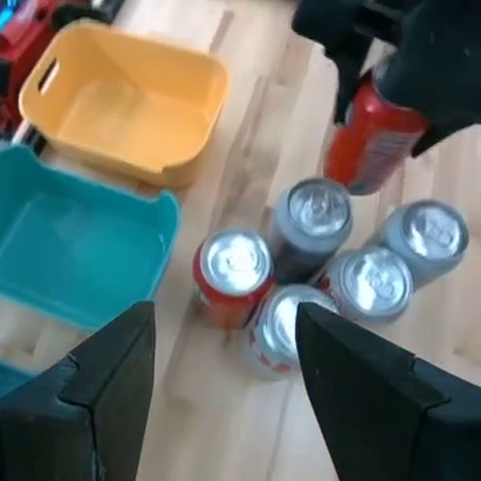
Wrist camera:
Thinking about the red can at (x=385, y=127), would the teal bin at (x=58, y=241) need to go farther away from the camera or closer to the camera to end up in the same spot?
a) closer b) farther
a) closer
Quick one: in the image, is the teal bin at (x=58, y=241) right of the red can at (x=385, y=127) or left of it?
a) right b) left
b) left
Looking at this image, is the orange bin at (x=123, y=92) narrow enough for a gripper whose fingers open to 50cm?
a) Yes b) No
a) Yes
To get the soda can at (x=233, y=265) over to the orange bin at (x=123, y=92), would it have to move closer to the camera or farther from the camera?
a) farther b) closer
a) farther
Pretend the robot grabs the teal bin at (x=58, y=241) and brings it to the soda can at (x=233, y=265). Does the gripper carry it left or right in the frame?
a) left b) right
b) right
